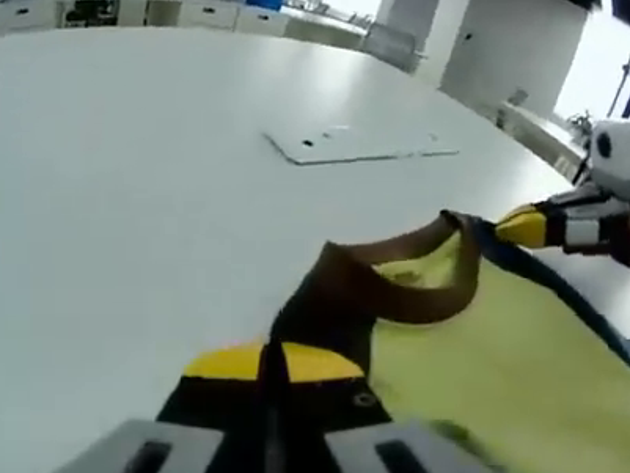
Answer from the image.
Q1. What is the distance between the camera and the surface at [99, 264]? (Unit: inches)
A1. 5.2 in

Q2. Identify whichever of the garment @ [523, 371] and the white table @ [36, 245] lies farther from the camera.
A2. the garment

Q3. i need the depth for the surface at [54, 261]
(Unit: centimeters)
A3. 12.3 cm

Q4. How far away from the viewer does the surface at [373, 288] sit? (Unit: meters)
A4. 0.163 m

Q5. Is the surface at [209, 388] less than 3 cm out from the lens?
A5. no

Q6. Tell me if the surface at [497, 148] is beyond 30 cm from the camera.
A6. yes

